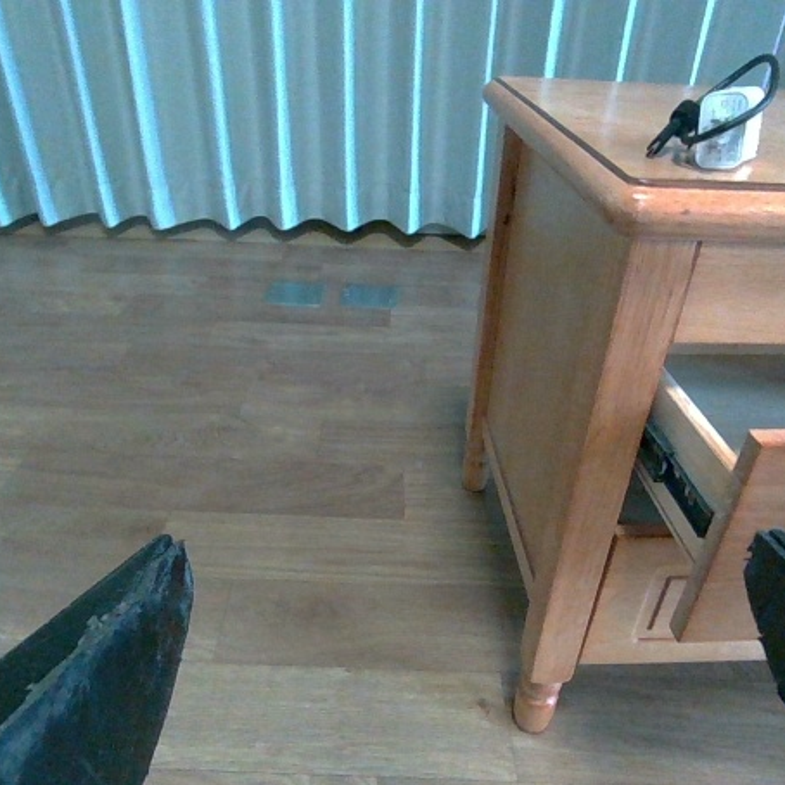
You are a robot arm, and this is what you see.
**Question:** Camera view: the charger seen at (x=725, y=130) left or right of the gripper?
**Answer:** right

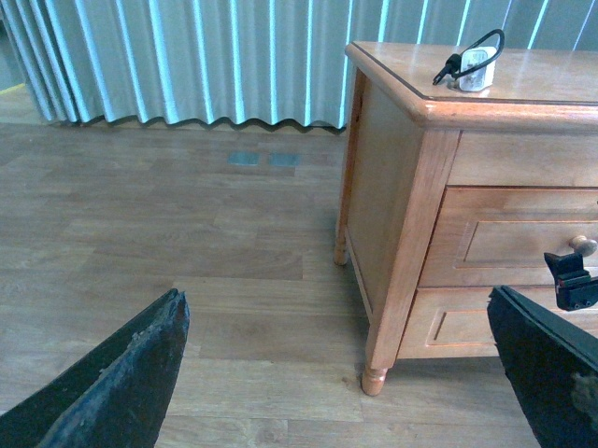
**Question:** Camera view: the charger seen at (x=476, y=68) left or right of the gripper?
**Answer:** right

